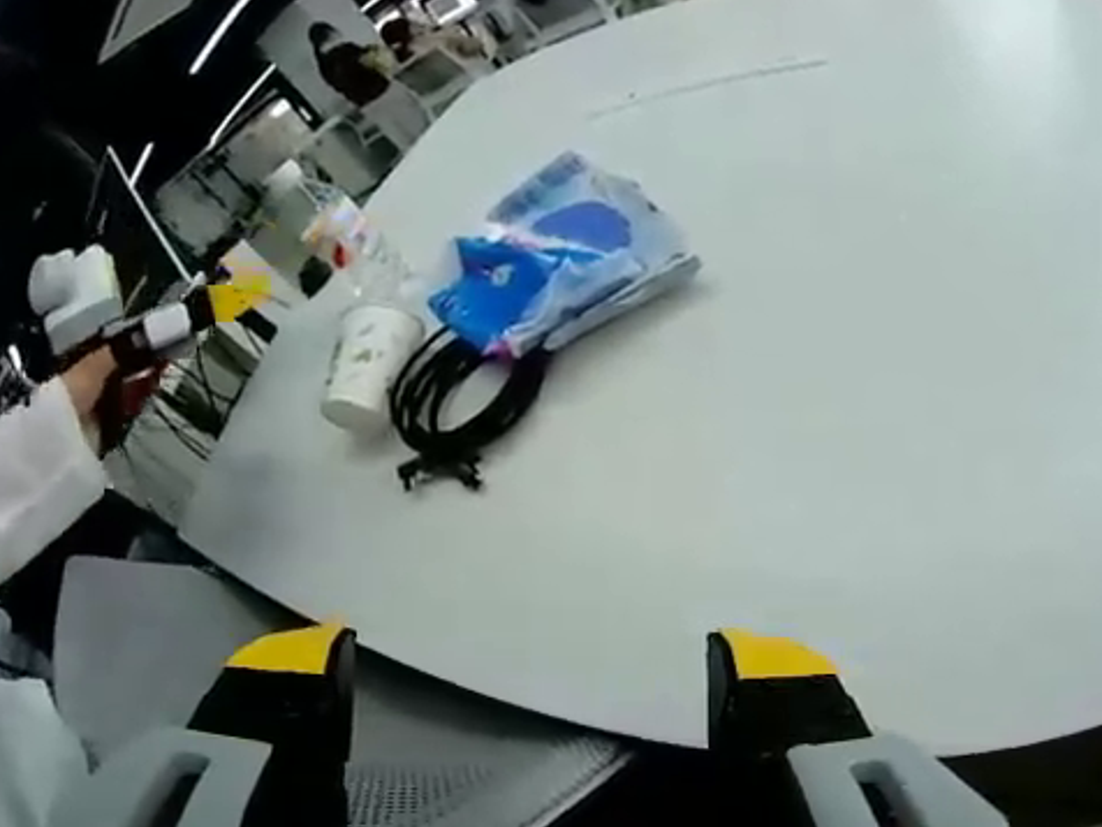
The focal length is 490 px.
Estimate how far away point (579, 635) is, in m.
0.192
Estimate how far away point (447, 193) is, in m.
0.587
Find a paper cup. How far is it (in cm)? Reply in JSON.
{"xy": [378, 337], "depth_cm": 33.3}
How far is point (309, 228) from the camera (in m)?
0.391
